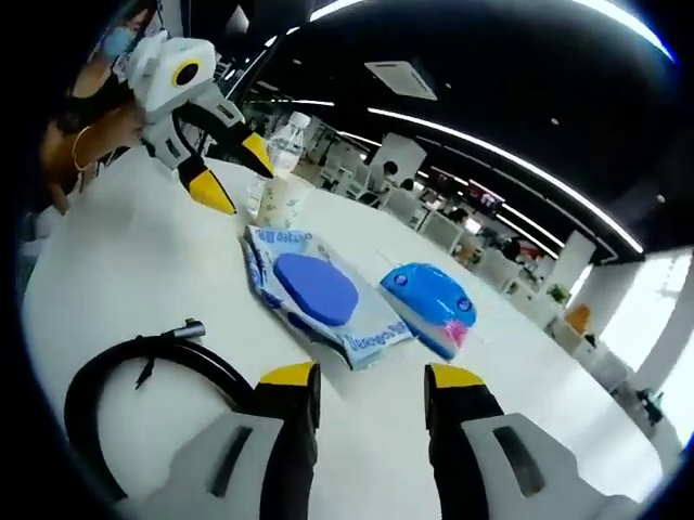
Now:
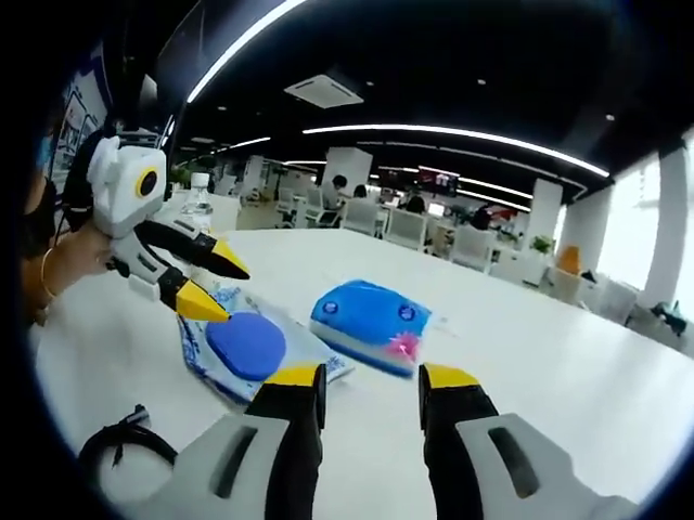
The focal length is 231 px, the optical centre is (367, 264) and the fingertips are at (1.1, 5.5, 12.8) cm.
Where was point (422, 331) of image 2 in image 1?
[472, 323]
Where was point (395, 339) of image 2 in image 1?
[448, 323]
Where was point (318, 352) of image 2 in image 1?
[386, 314]
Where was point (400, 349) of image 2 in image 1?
[449, 333]
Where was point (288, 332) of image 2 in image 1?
[361, 288]
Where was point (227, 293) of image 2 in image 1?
[297, 235]
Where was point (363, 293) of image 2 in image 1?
[432, 275]
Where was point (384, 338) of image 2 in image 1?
[440, 320]
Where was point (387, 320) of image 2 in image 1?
[446, 305]
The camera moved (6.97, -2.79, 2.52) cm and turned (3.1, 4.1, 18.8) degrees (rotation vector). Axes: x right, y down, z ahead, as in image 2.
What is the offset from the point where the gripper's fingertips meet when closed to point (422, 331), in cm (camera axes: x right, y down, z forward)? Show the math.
Match in image 1: (472, 323)
Lens distortion: too large to triangulate
Depth by eye: about 24.5 cm
Right of the camera: about 6.0 cm
Down from the camera: about 7.4 cm
Offset = (right, down, depth) - fingertips = (6.0, 7.4, 24.5) - (1.1, 5.5, 12.8) = (4.9, 1.9, 11.7) cm
Is that point where the fingertips would close? no
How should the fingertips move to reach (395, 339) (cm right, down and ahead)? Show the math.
Match in image 1: (448, 323)
Lens distortion: too large to triangulate
Depth by eye: about 24.0 cm
Right of the camera: about 3.0 cm
Down from the camera: about 8.1 cm
Offset = (right, down, depth) - fingertips = (3.0, 8.1, 24.0) - (1.1, 5.5, 12.8) = (1.9, 2.6, 11.2) cm
Is that point where the fingertips would close? no
